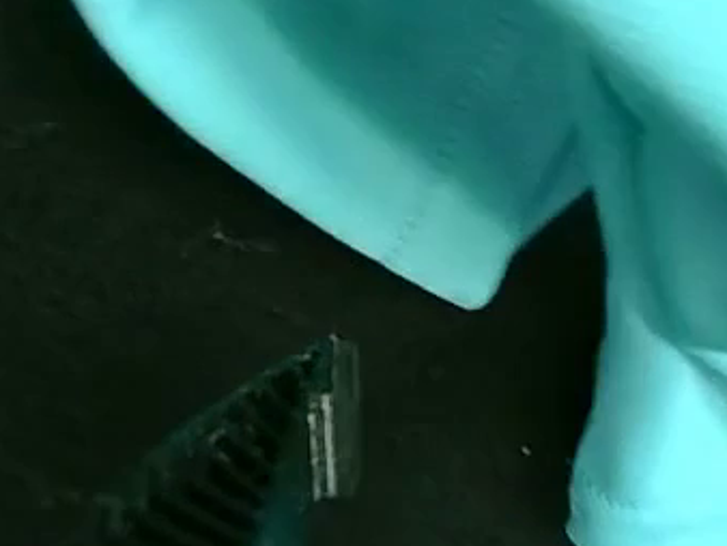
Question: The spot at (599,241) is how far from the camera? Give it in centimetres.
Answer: ~17.1 cm

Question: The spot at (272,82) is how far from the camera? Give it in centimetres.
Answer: ~15.7 cm

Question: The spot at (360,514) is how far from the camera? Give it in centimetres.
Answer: ~19.9 cm

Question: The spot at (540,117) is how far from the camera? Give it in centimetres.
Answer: ~16.0 cm

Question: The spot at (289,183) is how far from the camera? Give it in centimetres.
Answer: ~16.2 cm

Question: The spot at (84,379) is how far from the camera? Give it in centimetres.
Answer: ~18.8 cm

